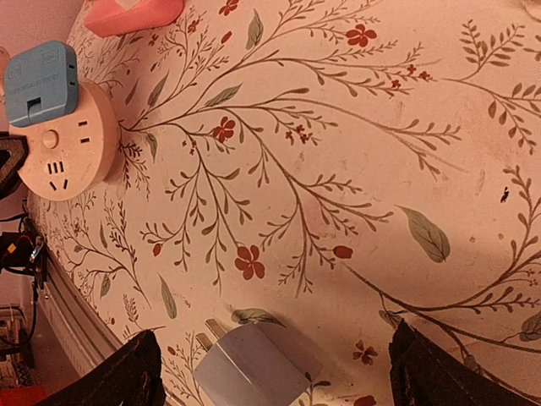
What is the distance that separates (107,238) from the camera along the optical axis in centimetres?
22.4

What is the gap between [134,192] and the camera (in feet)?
0.665

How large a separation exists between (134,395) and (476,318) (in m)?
0.125

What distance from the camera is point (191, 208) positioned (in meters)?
0.165

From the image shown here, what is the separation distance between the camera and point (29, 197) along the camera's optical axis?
0.467 metres

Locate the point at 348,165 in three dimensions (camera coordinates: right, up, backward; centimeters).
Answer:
(3.2, 1.5, -11.7)

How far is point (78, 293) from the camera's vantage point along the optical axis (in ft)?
0.868

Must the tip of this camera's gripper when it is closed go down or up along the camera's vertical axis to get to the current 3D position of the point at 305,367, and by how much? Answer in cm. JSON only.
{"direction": "down", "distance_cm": 2.5}

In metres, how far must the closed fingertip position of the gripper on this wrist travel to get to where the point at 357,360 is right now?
0.040

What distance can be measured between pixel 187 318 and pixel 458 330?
146 mm

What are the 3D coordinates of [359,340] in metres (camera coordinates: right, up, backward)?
(0.036, -0.058, -0.107)

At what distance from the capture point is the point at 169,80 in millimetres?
193

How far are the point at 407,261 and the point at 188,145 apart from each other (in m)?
0.139

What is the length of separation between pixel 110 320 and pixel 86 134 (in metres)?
0.163

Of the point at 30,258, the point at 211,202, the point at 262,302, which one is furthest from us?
the point at 30,258

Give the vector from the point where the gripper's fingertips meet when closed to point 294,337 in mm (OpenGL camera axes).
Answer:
(9, -11, -29)

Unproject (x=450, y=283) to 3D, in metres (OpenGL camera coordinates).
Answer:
(0.067, -0.031, -0.090)

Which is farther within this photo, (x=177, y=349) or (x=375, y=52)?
(x=177, y=349)

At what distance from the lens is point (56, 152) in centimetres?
17.6

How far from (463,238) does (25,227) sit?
2.156ft

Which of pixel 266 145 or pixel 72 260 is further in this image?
pixel 72 260

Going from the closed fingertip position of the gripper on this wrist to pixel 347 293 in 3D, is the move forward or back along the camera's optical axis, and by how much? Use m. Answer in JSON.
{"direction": "forward", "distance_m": 0.019}

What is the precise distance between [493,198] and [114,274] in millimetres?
258

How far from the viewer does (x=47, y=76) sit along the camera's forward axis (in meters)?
0.143

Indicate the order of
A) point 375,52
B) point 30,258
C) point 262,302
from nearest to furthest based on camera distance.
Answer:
1. point 375,52
2. point 262,302
3. point 30,258

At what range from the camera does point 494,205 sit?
0.275 ft

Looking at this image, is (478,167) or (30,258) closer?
(478,167)
